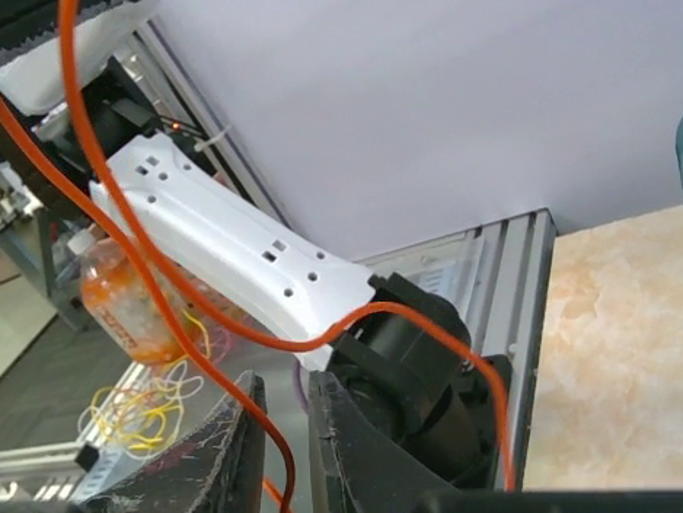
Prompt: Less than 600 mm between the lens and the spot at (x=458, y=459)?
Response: Yes.

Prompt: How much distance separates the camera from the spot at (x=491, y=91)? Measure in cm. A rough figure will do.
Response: 61 cm.

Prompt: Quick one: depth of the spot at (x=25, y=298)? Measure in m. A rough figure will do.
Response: 4.61 m.

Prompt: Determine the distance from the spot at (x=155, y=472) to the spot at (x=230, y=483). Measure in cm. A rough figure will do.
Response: 1 cm.

